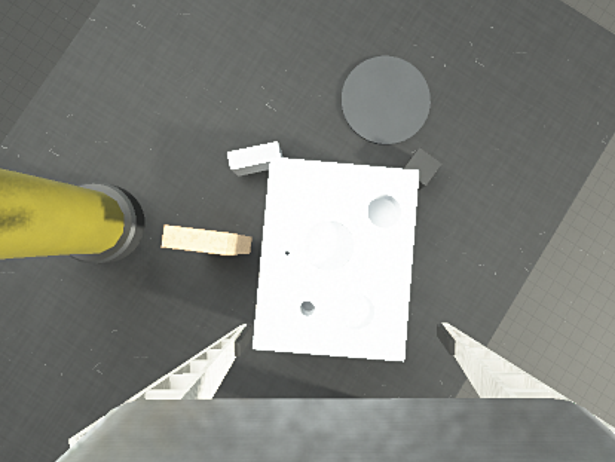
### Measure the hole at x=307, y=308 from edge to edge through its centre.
14 millimetres

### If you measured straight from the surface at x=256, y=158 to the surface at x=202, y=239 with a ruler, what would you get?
112 millimetres

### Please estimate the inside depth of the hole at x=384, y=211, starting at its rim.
21 millimetres

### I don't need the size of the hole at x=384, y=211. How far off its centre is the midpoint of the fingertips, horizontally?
87 millimetres

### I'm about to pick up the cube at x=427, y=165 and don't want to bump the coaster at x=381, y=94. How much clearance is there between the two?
19 millimetres

